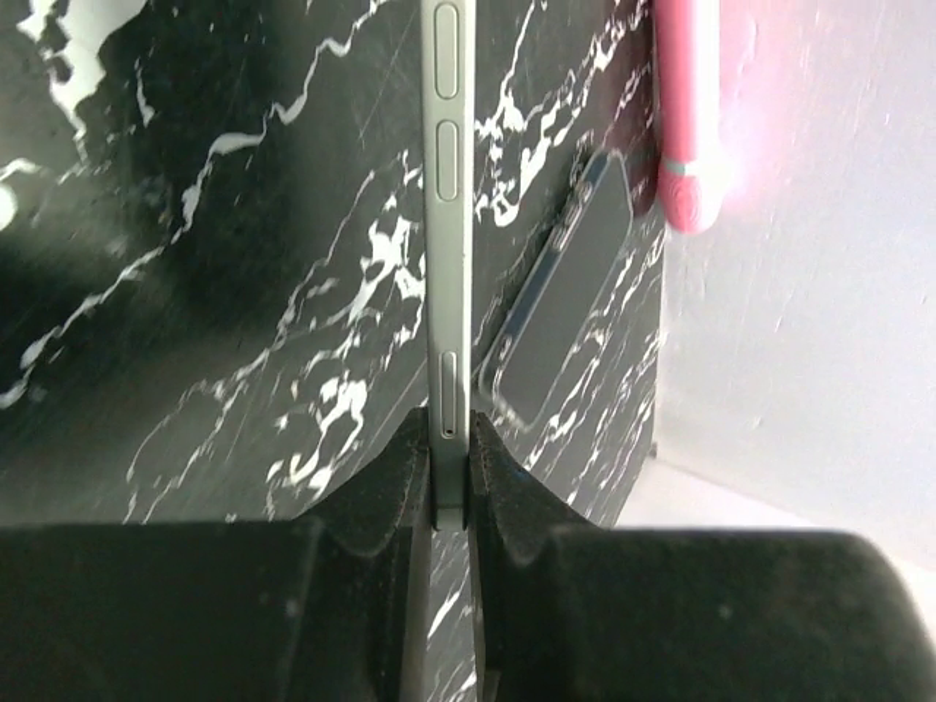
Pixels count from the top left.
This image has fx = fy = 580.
Query: Should the jaws be shifted right to match up with the phone near (524, 361)?
Result: Yep
Query: If the hand keeps moving straight where it points, how far until the fingertips are level with the phone near (524, 361)?
Result: 10.1 centimetres
